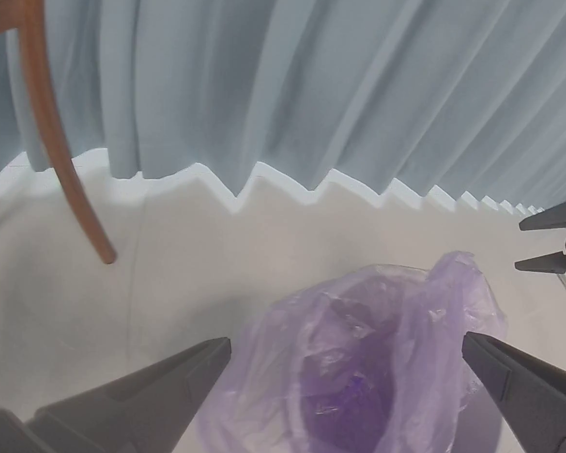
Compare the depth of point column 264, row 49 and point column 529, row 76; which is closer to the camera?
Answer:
point column 264, row 49
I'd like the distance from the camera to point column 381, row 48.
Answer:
approximately 13.7in
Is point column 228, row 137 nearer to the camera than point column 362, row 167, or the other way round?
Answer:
point column 228, row 137
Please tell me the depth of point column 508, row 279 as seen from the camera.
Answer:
approximately 24.7in
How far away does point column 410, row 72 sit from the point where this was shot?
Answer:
approximately 17.5in
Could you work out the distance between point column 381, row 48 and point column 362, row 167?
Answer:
approximately 13.5in
